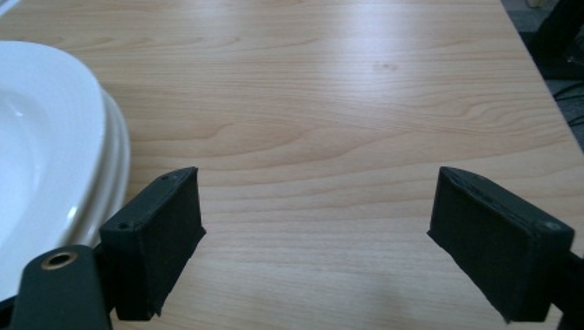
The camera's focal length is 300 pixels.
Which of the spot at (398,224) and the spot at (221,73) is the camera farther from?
The spot at (221,73)
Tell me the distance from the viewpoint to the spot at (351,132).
18.1 centimetres
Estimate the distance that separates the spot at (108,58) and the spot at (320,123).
19.1 centimetres
